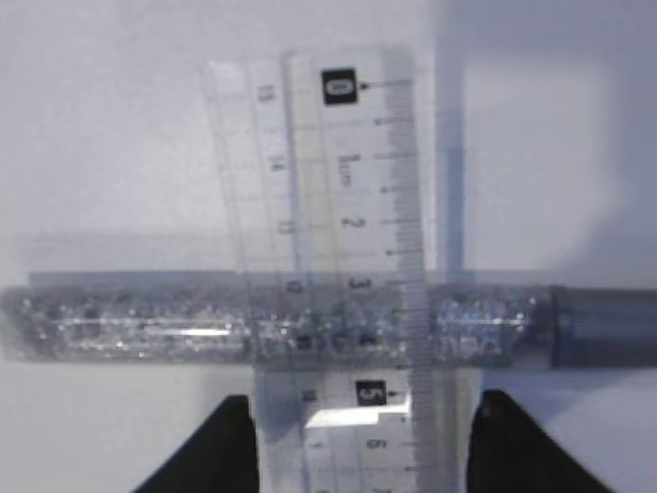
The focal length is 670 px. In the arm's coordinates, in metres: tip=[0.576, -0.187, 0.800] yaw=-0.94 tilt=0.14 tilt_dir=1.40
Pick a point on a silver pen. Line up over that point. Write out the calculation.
Silver pen: pixel (378, 324)
Going straight down, the gripper lands at: (361, 408)
Gap right in the image ≈ 0.002 m
Gap up in the image ≈ 0.017 m
Image right, in the arm's axes = (cos(yaw), sin(yaw)) = (cos(-0.94), sin(-0.94)) = (0.590, -0.808)
Image up, in the arm's axes = (-sin(yaw), cos(yaw)) = (0.808, 0.590)
Move = gap right × image right + gap up × image up = 0.002 × (0.590, -0.808) + 0.017 × (0.808, 0.590) = (0.015, 0.008) m
Target = tip + move = (0.576, -0.187) + (0.015, 0.008) = (0.591, -0.179) m
Length of the move = √(0.015² + 0.008²) = 0.017 m
Lined up to begin with (within 0.02 m)? 0.017 < 0.02, so yes
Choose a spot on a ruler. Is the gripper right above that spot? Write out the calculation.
Ruler: pixel (358, 227)
Going straight down, the gripper lands at: (361, 408)
Gap right in the image ≈ -0.001 m
Gap up in the image ≈ 0.033 m
Image right, in the arm's axes = (cos(yaw), sin(yaw)) = (cos(-0.94), sin(-0.94)) = (0.590, -0.808)
Image up, in the arm's axes = (-sin(yaw), cos(yaw)) = (0.808, 0.590)
Move = gap right × image right + gap up × image up = -0.001 × (0.590, -0.808) + 0.033 × (0.808, 0.590) = (0.026, 0.020) m
Target = tip + move = (0.576, -0.187) + (0.026, 0.020) = (0.602, -0.167) m
Length of the move = √(0.026² + 0.020²) = 0.033 m
Lined up (within 0.02 m)? 0.033 ≥ 0.02, so no
